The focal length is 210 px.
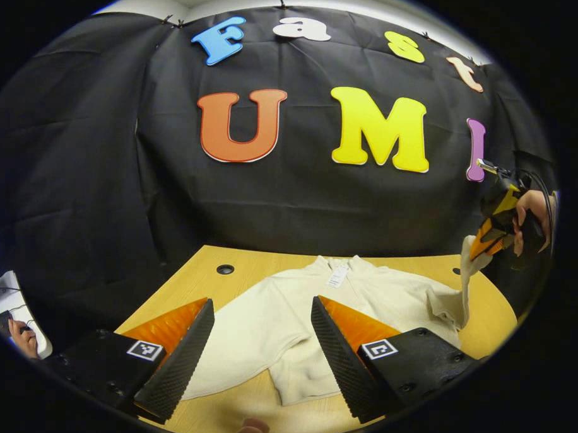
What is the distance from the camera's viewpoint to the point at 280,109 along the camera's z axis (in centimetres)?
56.5

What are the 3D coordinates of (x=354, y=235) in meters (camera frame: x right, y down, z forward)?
(0.220, 0.070, 0.643)

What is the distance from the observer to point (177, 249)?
727 mm

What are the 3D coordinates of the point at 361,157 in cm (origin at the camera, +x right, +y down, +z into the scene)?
(22.4, -19.9, 56.1)

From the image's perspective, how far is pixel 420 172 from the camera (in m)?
0.545

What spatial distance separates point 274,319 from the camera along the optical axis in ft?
1.126

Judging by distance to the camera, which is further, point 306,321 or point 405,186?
point 405,186

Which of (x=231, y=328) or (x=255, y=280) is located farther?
(x=255, y=280)

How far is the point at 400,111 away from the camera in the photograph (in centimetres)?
49.0

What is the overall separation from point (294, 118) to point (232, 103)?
0.223 m

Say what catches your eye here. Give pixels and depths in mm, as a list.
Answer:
- small white tag [336,277]: 538 mm

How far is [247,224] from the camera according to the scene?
26.10 inches

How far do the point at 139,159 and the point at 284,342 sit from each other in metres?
0.800

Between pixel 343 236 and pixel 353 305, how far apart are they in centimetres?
29.1

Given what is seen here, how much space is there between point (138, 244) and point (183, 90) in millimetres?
705

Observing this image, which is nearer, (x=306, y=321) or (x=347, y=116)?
(x=306, y=321)

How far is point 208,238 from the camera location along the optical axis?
0.709 m

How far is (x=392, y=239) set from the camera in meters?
0.640
